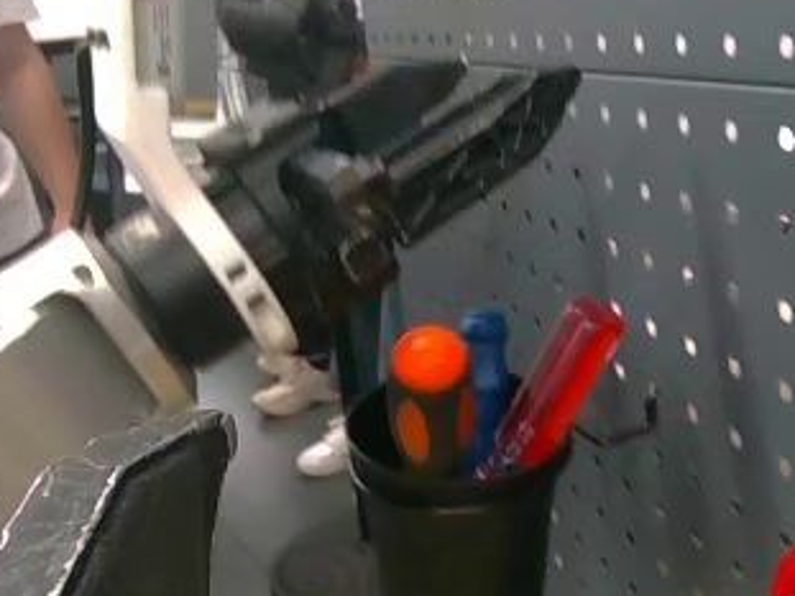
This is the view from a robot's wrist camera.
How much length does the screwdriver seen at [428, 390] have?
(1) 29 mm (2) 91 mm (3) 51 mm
(3)
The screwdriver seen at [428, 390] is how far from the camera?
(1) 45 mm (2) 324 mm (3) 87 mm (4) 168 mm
(2)
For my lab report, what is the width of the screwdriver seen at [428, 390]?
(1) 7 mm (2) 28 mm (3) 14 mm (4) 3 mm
(2)
